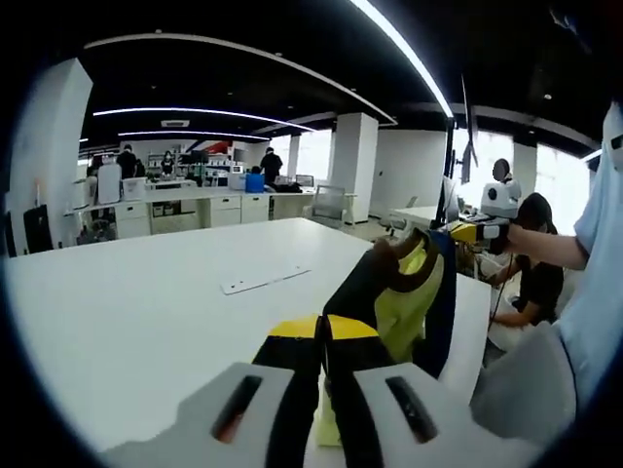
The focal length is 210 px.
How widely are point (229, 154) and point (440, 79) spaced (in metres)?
5.95

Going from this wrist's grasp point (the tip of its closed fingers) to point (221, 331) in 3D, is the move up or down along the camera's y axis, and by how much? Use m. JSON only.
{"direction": "down", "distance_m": 0.156}

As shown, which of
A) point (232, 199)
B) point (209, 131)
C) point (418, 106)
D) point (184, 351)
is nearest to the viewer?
point (184, 351)

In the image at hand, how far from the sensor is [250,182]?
101.15 inches

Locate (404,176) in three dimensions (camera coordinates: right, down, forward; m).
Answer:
(2.101, -1.308, 4.775)

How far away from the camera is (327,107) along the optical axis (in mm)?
4303

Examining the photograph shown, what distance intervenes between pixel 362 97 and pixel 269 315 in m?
4.10

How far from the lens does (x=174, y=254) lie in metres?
0.61

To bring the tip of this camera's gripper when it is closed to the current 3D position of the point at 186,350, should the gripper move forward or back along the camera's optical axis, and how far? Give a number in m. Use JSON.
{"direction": "forward", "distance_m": 0.141}

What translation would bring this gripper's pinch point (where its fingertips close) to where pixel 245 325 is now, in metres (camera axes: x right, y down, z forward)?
(-0.155, 0.151, 0.251)

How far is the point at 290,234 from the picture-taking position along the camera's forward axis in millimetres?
1009

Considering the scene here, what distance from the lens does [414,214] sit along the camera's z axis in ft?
7.33

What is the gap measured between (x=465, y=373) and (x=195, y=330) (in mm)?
546

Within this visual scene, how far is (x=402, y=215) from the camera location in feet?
7.62

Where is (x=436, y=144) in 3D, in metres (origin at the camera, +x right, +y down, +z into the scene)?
(2.807, -2.042, 4.128)

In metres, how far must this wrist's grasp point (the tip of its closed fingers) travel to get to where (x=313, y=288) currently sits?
0.45

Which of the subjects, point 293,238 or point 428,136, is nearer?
point 293,238

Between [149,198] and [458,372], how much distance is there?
8.882ft

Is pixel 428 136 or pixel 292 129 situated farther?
pixel 292 129

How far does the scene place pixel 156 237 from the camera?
734mm

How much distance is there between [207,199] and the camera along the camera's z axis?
6.835 ft

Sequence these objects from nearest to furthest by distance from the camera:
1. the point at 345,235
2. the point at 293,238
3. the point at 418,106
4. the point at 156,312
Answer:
1. the point at 156,312
2. the point at 293,238
3. the point at 345,235
4. the point at 418,106

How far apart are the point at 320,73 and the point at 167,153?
459.3 cm

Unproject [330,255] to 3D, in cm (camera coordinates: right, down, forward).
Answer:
(3.6, 10.5, 80.0)

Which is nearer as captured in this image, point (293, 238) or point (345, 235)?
point (293, 238)

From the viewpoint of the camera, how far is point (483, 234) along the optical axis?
27.1 centimetres

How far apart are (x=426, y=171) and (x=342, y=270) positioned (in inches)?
186.15
